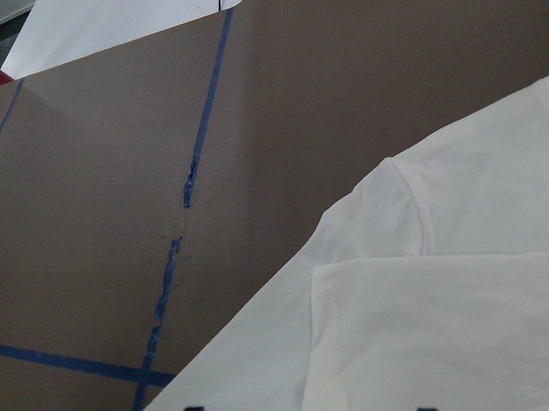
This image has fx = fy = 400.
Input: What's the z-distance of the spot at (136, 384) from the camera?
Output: 31.0 centimeters
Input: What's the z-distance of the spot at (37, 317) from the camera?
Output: 39.2 centimeters
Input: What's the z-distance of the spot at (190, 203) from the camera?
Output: 36.5 centimeters
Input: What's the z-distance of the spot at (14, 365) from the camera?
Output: 37.9 centimeters
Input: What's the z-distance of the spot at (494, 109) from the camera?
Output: 27.4 centimeters
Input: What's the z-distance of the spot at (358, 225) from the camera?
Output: 28.2 centimeters
